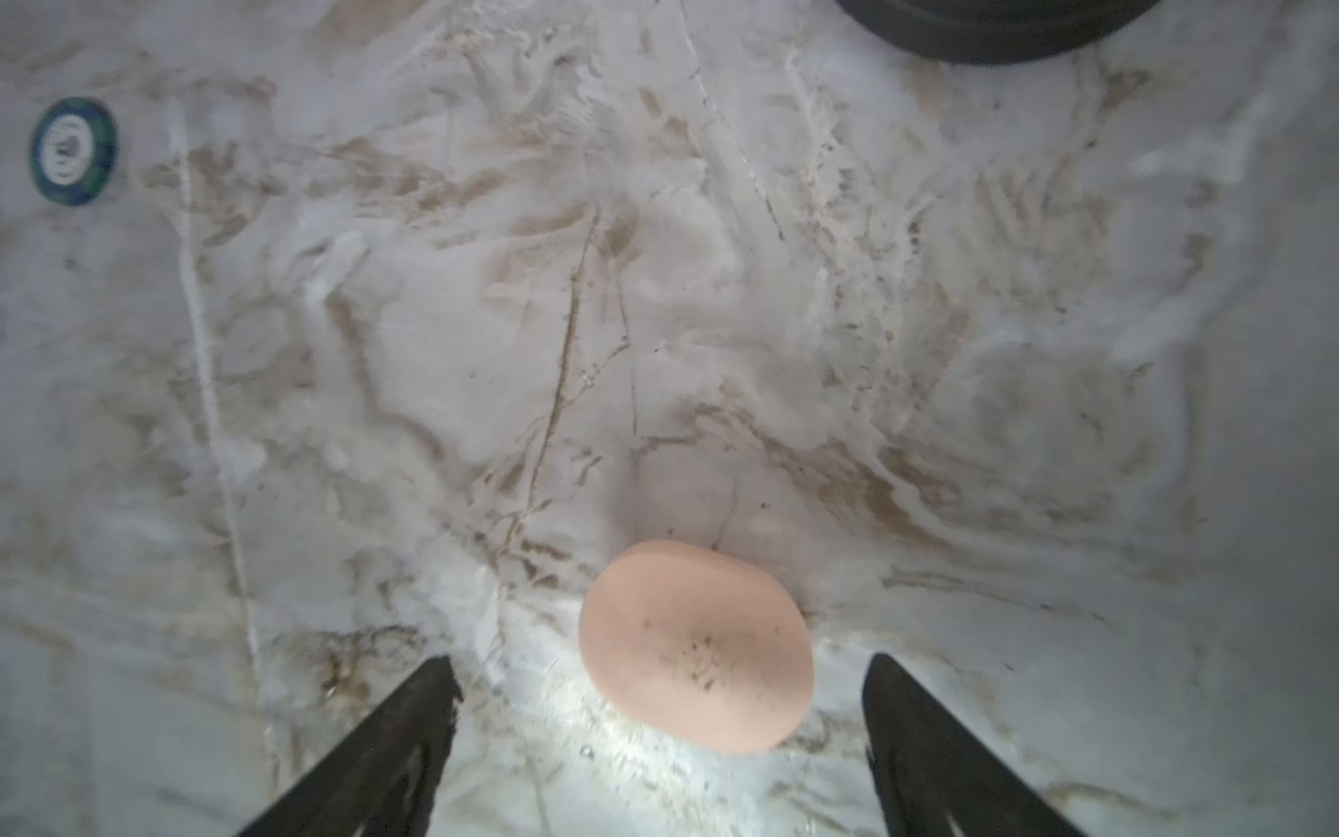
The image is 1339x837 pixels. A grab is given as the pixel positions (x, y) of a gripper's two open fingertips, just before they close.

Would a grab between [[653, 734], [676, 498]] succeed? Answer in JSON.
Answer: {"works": true}

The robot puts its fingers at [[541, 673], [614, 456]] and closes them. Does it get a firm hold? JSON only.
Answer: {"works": false, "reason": "slips"}

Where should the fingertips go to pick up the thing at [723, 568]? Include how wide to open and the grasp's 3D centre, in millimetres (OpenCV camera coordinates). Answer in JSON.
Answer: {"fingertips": [[673, 741], [726, 510]], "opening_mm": 63, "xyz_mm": [11, 56, 133]}

